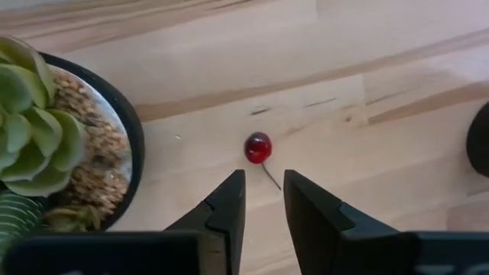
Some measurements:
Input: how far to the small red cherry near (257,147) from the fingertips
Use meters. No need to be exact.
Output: 0.07
